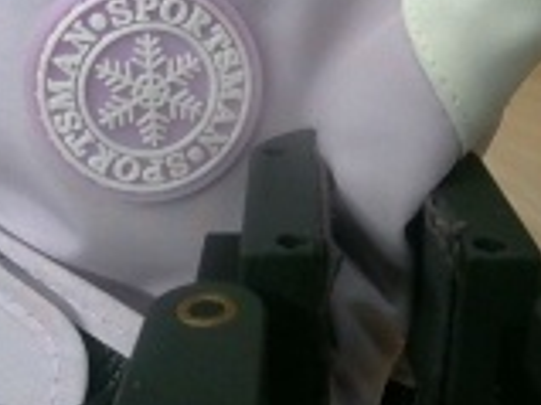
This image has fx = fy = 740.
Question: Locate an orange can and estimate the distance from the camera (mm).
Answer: I'd need a view that shows the orange can, and this one doesn't.

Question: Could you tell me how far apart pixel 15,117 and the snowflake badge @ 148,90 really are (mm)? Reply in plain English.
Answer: The segment joining pixel 15,117 and the snowflake badge @ 148,90 has a length of 17 mm.

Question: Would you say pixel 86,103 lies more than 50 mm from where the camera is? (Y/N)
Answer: Y

